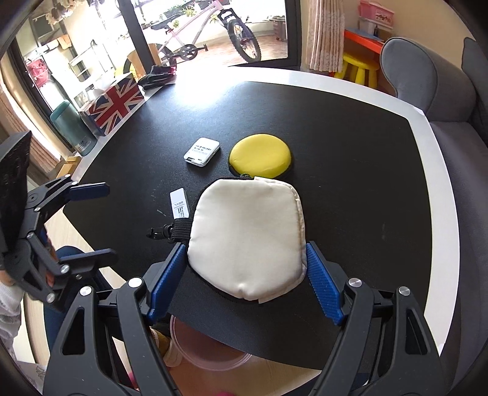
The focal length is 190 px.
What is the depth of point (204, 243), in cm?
11.2
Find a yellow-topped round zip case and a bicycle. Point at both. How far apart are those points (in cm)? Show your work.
Yellow-topped round zip case: at (261, 154), depth ≈ 21.2 cm
Bicycle: at (243, 39), depth ≈ 115.6 cm
Gap in the image plane ≈ 128.3 cm
Depth gap = 115.6 - 21.2 = 94.4 cm
Straight-line distance = sqrt(gap in the image plane^2 + depth gap^2) = sqrt(128.3^2 + 94.4^2) = 159.3 cm
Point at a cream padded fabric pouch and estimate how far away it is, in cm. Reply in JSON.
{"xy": [246, 246], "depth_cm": 10.9}
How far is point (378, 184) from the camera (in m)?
0.201
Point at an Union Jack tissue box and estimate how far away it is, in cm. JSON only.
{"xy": [104, 113], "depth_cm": 33.5}
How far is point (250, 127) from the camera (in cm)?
28.2
